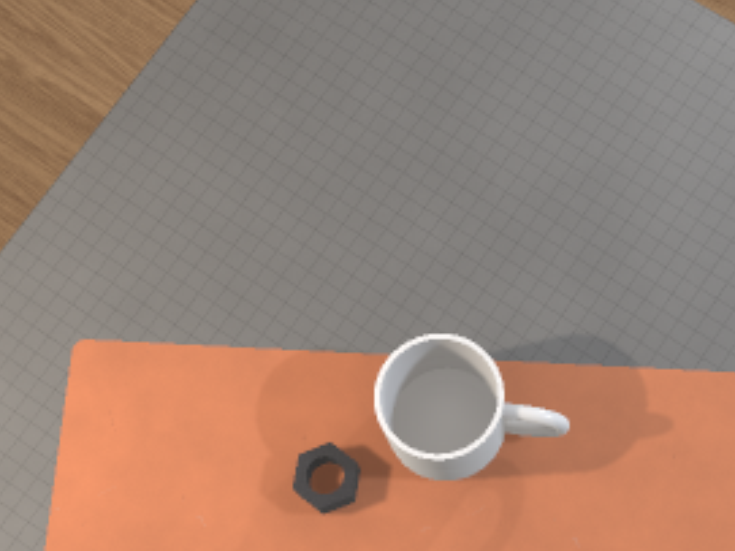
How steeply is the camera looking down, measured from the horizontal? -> ~70°
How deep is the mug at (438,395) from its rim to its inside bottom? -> ~0.066 m
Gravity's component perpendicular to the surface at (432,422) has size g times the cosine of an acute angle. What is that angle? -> ~0°
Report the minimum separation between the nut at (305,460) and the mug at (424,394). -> ~0.024 m
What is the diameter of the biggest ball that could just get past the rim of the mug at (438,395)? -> ~0.074 m
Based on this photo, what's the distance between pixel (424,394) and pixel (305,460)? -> ~0.090 m
